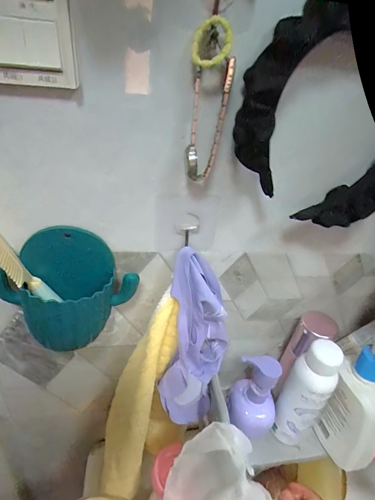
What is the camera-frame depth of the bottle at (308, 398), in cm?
37.6
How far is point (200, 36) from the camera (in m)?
0.211
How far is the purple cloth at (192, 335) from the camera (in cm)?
35.1
